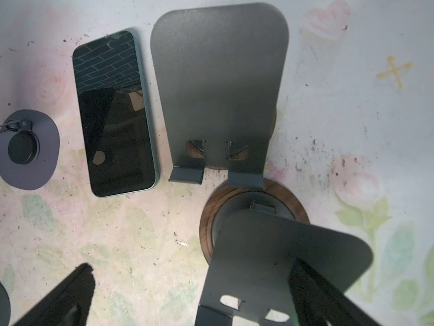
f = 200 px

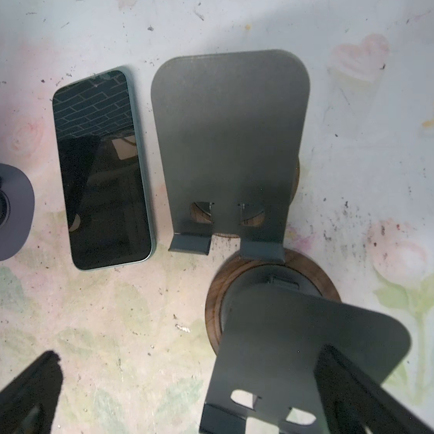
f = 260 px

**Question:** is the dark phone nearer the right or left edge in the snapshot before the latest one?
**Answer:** left

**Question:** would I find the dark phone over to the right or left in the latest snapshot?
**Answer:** left

